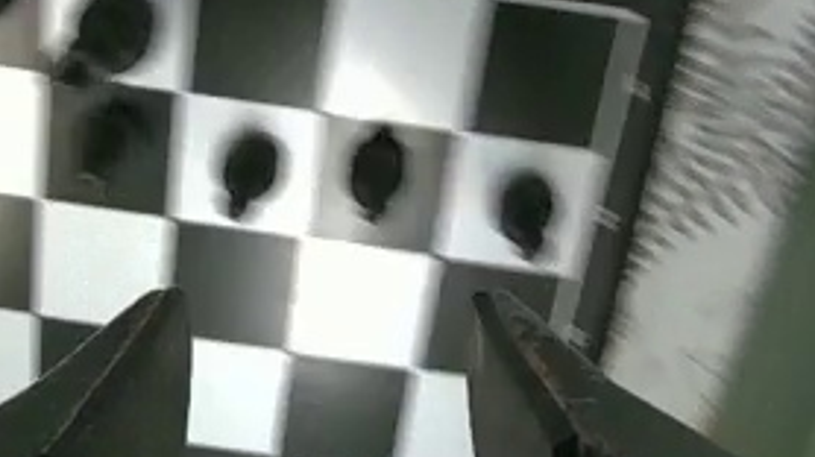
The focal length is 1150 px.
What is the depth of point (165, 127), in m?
0.26
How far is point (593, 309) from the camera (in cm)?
27.3
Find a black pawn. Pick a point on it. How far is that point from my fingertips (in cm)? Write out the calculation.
Where the fingertips would meet: pixel (320, 329), depth ≈ 14.9 cm
Black pawn: pixel (253, 159), depth ≈ 26.1 cm
Ahead = object depth − fingertip depth = 26.1 − 14.9 = 11.2 cm
Right of the fingertips ≈ -1.6 cm
Down from the fingertips ≈ -2.4 cm
Distance = √(ahead² + right² + down²) = √(11.2² + (-1.6)² + (-2.4)²) = 11.6 cm
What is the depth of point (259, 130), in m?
0.26
